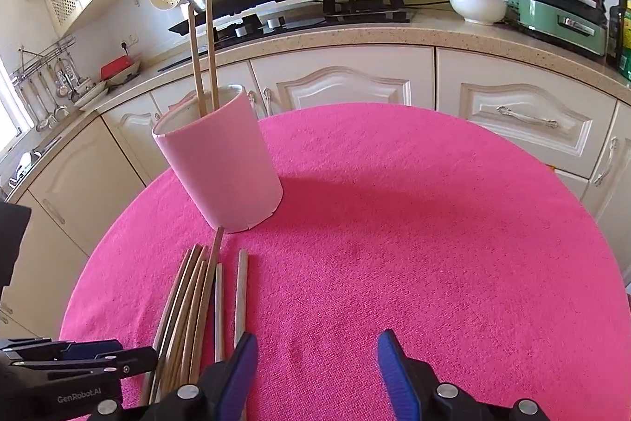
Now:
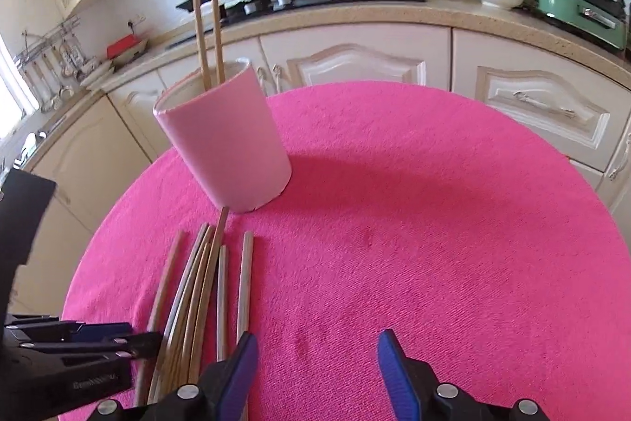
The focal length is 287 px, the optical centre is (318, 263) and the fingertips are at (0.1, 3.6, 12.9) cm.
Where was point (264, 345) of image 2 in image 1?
[260, 355]
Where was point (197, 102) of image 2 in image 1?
[194, 126]
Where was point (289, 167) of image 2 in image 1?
[280, 188]
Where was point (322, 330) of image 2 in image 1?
[315, 339]
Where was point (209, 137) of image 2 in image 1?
[206, 160]
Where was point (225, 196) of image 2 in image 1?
[220, 217]
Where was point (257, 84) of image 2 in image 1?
[250, 109]
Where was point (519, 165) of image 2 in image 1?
[502, 177]
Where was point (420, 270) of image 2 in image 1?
[406, 280]
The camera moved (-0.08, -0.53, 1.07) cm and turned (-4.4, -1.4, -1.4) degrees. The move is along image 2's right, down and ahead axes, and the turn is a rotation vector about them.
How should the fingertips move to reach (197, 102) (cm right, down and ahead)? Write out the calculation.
Same point in image 1: (194, 126)
Lens distortion: too large to triangulate
Depth by eye ≈ 14.1 cm
Right of the camera ≈ -7.3 cm
Down from the camera ≈ -9.7 cm
Offset = (right, down, depth) - fingertips = (-7.3, -9.7, 14.1) - (0.1, 3.6, 12.9) = (-7.4, -13.3, 1.2) cm
Between the fingers? no
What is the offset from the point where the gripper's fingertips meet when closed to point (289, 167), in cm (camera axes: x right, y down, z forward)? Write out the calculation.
Same point in image 1: (280, 188)
Lens distortion: small
Without the rotation = (280, 188) rotated by (4.4, 1.4, 1.4) degrees = (288, 163)
Parallax in y = 163 - 167 = -4 px, too small to triangulate
Depth by eye ≈ 22.9 cm
Right of the camera ≈ -2.4 cm
Down from the camera ≈ -8.0 cm
Offset = (right, down, depth) - fingertips = (-2.4, -8.0, 22.9) - (0.1, 3.6, 12.9) = (-2.5, -11.6, 10.0) cm
Between the fingers? no
